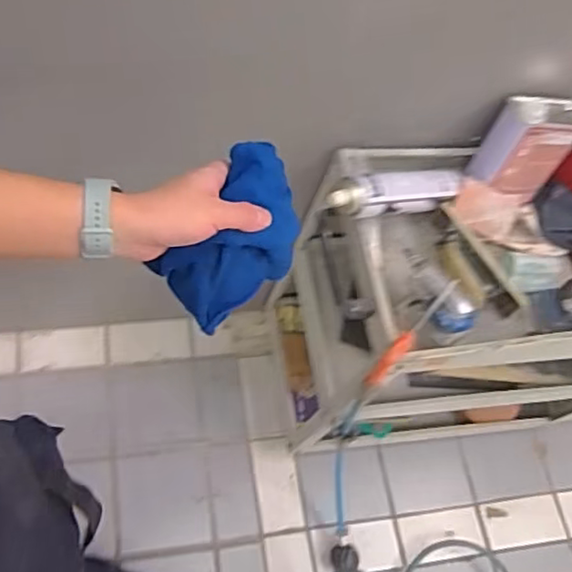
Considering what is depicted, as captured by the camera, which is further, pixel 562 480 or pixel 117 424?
pixel 562 480

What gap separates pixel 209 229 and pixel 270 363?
1098mm

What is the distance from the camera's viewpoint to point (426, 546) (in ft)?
4.99

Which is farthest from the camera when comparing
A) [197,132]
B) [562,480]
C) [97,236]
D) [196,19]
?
[562,480]

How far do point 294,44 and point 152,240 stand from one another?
1.688ft

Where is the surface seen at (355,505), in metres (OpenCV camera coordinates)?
(0.163, 0.520, 1.561)

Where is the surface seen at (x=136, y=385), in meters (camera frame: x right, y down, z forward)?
(-0.367, 0.243, 1.531)

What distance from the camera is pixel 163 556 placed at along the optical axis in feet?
4.67

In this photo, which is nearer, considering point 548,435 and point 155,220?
point 155,220

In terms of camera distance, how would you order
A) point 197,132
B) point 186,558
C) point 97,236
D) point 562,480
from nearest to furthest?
point 97,236, point 197,132, point 186,558, point 562,480

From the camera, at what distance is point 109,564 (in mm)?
1335

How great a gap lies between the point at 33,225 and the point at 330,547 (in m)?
1.19

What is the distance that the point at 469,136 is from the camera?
1.06 meters

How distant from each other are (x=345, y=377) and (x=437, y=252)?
30.4cm

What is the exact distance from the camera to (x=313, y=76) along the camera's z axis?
93.2 centimetres

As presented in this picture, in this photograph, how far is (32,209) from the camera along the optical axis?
45.6 cm

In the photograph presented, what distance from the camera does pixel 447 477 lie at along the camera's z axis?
1.60 m

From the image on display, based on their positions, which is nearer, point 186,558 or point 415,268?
point 415,268

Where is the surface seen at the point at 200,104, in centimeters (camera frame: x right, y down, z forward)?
(-12.8, -27.4, 92.3)

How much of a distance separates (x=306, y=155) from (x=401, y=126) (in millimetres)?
158

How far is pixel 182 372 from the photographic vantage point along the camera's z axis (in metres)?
1.56

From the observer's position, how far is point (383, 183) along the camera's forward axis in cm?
92.8

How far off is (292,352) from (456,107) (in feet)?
2.54
